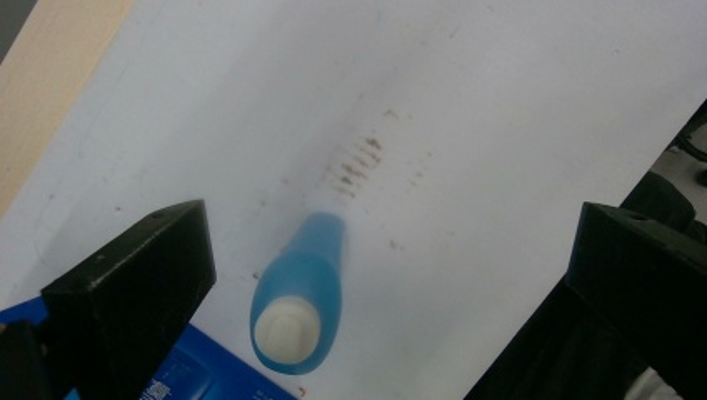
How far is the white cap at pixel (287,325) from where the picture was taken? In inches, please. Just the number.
7
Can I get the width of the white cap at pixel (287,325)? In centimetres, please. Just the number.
3
